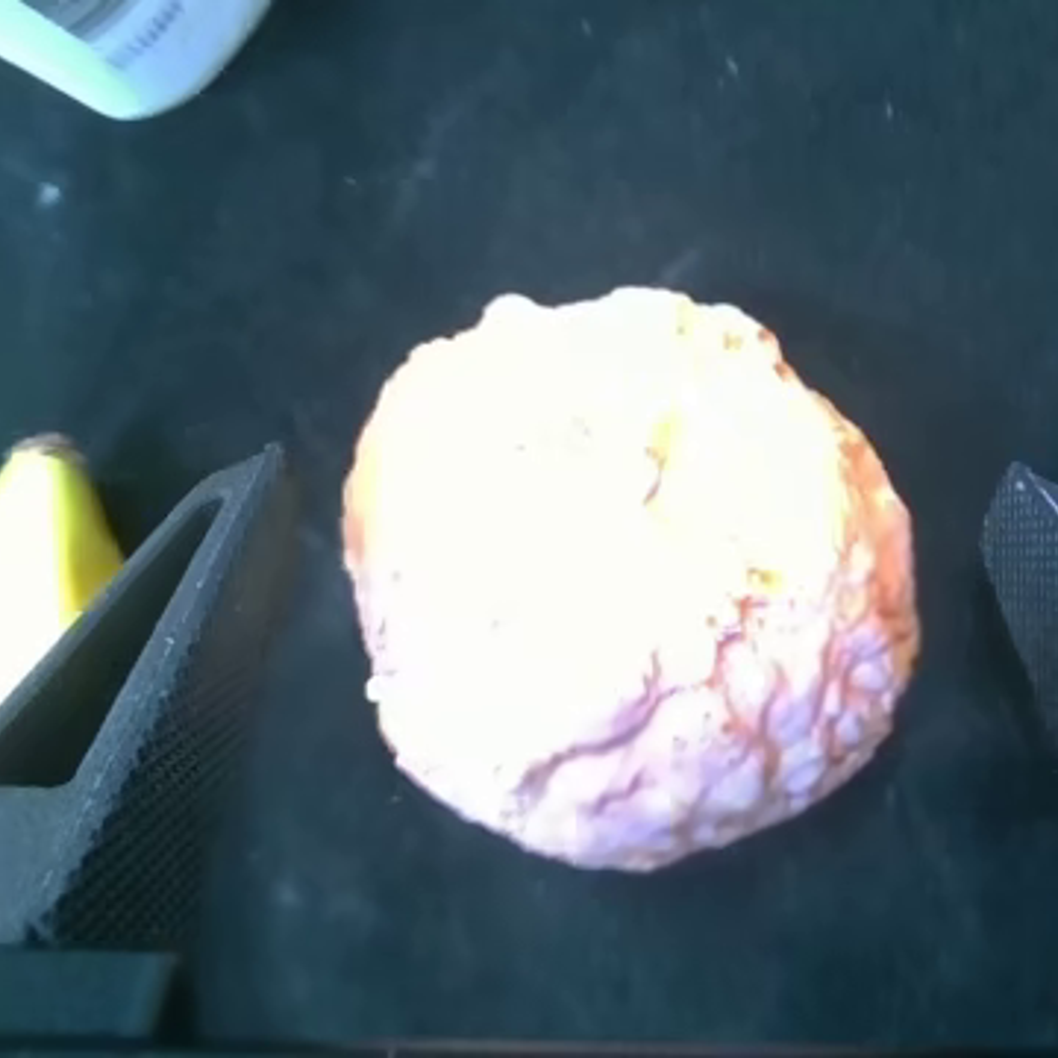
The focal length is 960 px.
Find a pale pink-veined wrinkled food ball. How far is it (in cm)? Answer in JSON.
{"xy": [636, 615], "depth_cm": 9.6}
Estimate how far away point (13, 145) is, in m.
0.15
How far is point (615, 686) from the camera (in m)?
0.10
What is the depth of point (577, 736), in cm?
9.6
